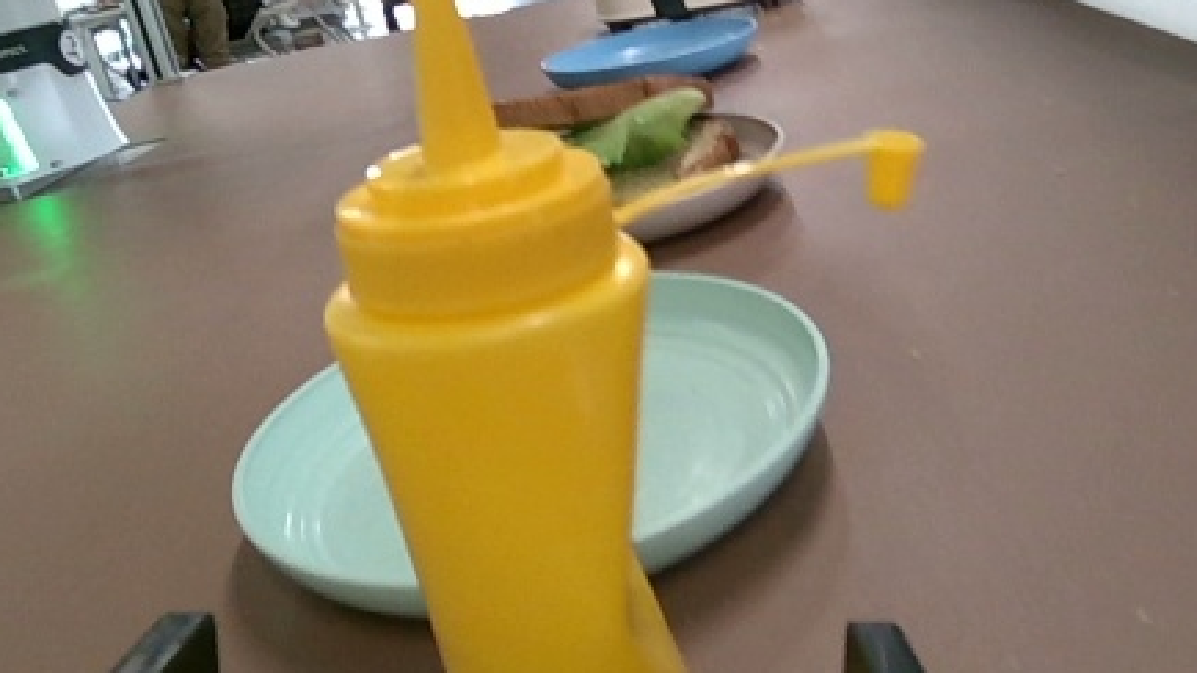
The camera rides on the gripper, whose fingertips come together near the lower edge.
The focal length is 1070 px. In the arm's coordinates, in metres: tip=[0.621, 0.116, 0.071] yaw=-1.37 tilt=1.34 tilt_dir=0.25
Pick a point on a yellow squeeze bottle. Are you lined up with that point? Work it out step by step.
Yellow squeeze bottle: pixel (489, 304)
Spot straight below the gripper: (540, 641)
Offset right in the picture ~ 0.010 m (measured in the arm's xy plane; from this camera angle, the point appears left of the landing spot)
Offset up in the picture ~ -0.017 m (measured in the arm's xy plane; from this camera angle, the point appears above the landing spot)
Picture right, in the arm's axes = (cos(yaw), sin(yaw)) = (cos(-1.37), sin(-1.37)) = (0.199, -0.980)
Picture up, in the arm's axes = (-sin(yaw), cos(yaw)) = (0.980, 0.199)
Move = offset right * picture right + offset up * picture up = 0.010 * (0.199, -0.980) + (-0.017) * (0.980, 0.199) = (-0.015, -0.013) m
Target = tip + move = (0.621, 0.116) + (-0.015, -0.013) = (0.606, 0.103) m
Distance to move = sqrt((-0.015)**2 + (-0.013)**2) = 0.01985 m
Lined up (within 0.02 m)? 0.01985 < 0.02, so yes
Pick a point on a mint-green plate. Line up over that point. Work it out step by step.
Mint-green plate: pixel (735, 373)
Spot straight below the gripper: (540, 641)
Offset right in the picture ~ 0.044 m
Offset up in the picture ~ 0.206 m
Picture right, in the arm's axes = (cos(yaw), sin(yaw)) = (cos(-1.37), sin(-1.37)) = (0.199, -0.980)
Picture up, in the arm's axes = (-sin(yaw), cos(yaw)) = (0.980, 0.199)
Move = offset right * picture right + offset up * picture up = 0.044 * (0.199, -0.980) + 0.206 * (0.980, 0.199) = (0.211, -0.002) m
Target = tip + move = (0.621, 0.116) + (0.211, -0.002) = (0.832, 0.114) m
Distance to move = sqrt(0.211**2 + (-0.002)**2) = 0.211 m
Already lined up (within 0.02 m)? 0.211 >= 0.02, so no
